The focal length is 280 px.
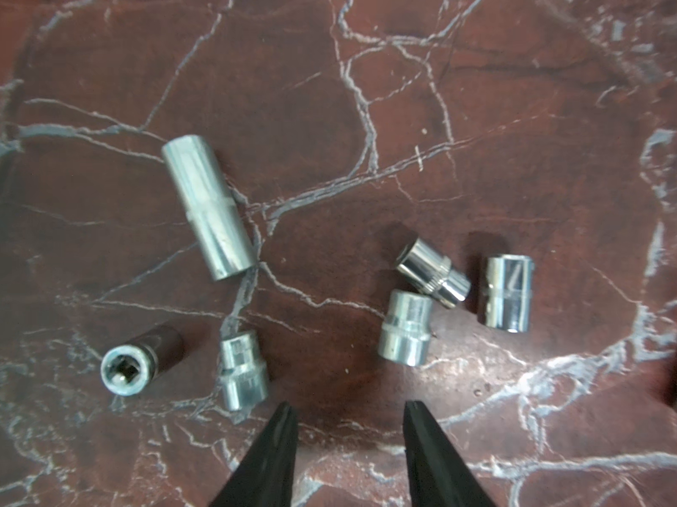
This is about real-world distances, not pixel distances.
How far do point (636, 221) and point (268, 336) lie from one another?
156mm

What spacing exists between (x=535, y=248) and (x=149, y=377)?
15.1 cm

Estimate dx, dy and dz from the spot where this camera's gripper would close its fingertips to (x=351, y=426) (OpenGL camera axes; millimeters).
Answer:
(2, -17, -23)

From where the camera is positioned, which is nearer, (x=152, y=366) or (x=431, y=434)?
(x=431, y=434)

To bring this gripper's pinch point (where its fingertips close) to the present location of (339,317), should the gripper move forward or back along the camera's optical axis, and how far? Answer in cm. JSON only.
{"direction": "forward", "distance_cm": 2.1}

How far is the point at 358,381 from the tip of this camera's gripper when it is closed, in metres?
0.022

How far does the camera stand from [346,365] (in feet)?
0.384

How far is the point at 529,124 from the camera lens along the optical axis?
11.0cm

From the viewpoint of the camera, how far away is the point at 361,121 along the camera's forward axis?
11.2 cm

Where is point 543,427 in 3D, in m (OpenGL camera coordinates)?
(0.086, -0.068, -0.116)

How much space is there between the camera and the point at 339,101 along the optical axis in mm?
112

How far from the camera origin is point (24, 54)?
4.52 inches

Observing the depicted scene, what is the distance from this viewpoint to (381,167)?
11.2 cm

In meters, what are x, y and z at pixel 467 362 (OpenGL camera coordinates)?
(0.053, -0.042, -0.115)

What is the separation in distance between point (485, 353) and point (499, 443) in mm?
37

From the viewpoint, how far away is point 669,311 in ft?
0.365

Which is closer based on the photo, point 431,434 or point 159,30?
point 431,434

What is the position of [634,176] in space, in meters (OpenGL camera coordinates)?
(0.119, 0.029, -0.109)

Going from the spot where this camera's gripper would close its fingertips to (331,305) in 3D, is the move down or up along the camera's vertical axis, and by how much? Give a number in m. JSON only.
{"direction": "up", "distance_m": 0.030}

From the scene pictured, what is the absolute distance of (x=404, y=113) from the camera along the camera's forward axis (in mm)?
111

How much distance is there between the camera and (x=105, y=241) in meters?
0.118

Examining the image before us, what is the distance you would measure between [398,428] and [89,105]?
17.3cm

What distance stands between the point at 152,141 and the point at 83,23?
1.94 inches

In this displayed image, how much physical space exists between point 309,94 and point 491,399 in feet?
0.452

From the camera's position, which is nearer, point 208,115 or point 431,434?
point 431,434
